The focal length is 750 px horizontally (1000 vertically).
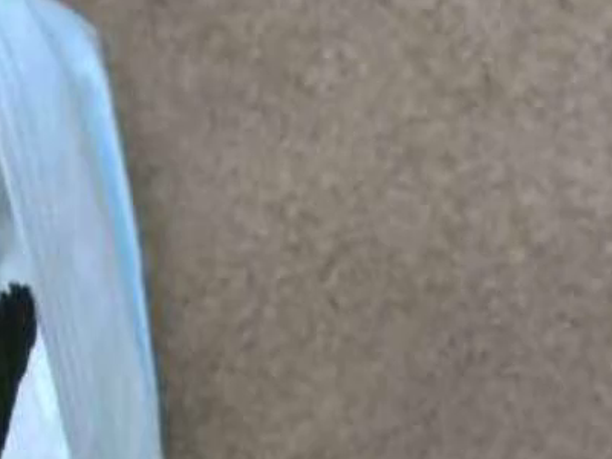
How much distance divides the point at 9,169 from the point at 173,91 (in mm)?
52

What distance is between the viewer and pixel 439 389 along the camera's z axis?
162 mm

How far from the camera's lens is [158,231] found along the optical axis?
17.0 centimetres

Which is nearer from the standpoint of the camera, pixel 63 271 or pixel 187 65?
pixel 63 271

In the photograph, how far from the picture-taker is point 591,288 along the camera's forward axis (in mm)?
165

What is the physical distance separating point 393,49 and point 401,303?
0.145 feet

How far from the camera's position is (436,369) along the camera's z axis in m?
0.163

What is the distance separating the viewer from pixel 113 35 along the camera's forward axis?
0.586ft

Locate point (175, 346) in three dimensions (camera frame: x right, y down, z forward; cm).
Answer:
(-2.9, 2.0, 16.6)

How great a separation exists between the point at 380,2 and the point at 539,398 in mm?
76

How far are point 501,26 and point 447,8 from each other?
0.013 meters

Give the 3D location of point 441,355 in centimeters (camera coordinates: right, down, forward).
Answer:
(2.9, 2.1, 16.3)

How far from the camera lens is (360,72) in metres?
0.175

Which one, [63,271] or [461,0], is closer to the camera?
[63,271]

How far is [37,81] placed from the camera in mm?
140

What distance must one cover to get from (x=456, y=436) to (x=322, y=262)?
0.135ft

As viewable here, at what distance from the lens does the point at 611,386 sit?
0.161 m

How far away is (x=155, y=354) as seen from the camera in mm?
165

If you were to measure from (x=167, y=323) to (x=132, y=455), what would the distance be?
2.8cm

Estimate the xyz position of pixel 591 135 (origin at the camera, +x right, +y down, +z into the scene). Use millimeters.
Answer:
(63, -15, 170)
